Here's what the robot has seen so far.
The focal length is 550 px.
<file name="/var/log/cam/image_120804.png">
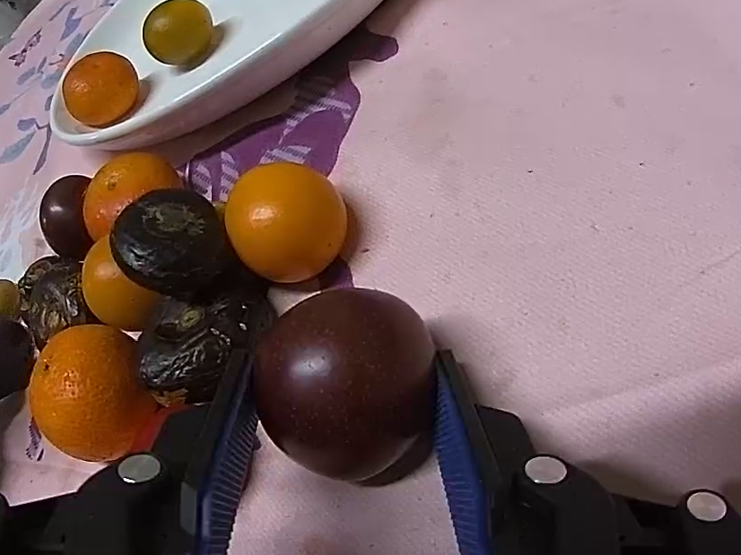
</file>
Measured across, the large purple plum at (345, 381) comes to 0.037 m.
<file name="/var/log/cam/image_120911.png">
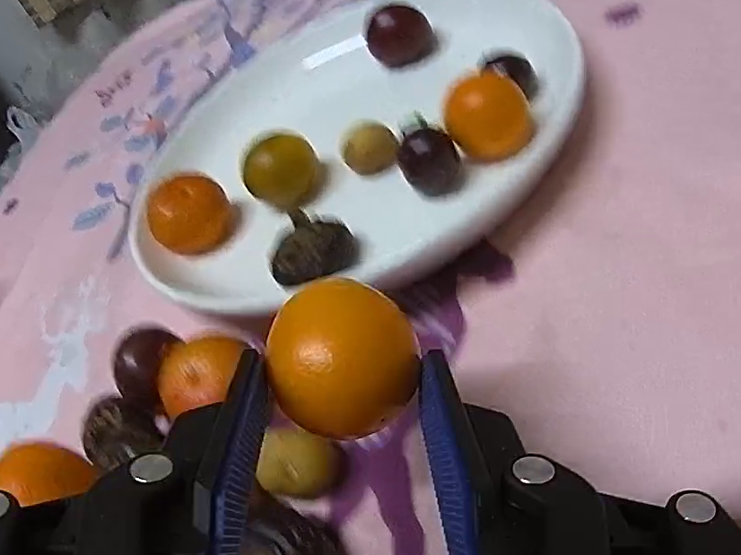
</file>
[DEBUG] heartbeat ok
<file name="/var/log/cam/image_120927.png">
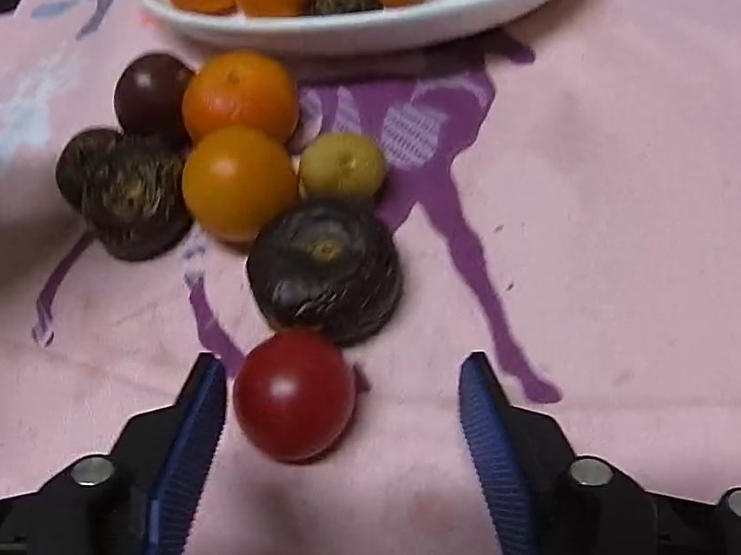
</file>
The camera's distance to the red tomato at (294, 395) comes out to 0.120 m.
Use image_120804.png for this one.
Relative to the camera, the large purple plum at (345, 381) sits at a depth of 0.098 m.
